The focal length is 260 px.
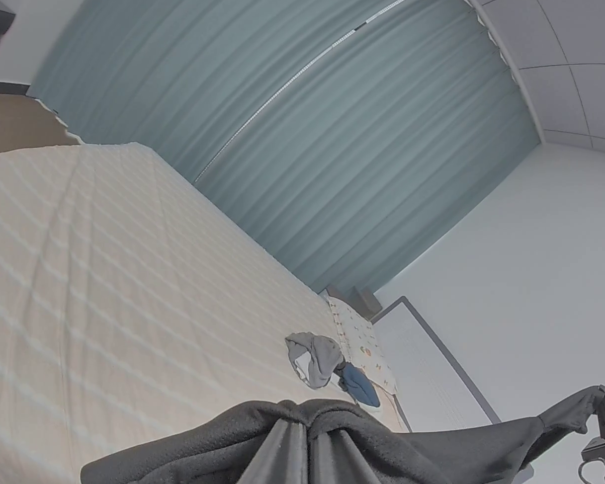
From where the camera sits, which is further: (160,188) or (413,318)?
(413,318)

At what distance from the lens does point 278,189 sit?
1.816 meters

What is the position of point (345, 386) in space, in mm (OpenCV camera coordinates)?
(186, 611, 977)

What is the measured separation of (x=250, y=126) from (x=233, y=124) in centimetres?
10.7

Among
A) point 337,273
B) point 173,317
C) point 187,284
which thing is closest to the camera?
point 173,317

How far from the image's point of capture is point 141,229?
29.23 inches

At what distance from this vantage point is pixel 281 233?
1927 millimetres

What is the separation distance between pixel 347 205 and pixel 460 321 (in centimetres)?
111.8

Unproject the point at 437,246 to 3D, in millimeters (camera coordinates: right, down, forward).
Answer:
(1152, 13, 2058)

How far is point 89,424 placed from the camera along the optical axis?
0.825 feet

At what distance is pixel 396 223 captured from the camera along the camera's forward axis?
6.621ft

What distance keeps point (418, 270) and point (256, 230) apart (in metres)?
1.346

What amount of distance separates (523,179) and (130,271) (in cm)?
270.5

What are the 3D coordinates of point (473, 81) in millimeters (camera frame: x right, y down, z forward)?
(1315, -1322, 1674)

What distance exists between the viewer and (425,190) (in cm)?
195.0

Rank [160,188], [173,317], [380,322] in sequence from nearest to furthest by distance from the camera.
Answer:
[173,317] < [160,188] < [380,322]

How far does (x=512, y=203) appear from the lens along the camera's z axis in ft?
5.685

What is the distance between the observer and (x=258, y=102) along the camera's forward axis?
1.598 metres

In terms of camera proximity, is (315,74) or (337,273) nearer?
(315,74)

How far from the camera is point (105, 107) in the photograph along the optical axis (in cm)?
143.8

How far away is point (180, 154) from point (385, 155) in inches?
55.92

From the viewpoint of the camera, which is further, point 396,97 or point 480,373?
point 396,97

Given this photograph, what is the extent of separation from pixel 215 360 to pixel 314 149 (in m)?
1.525
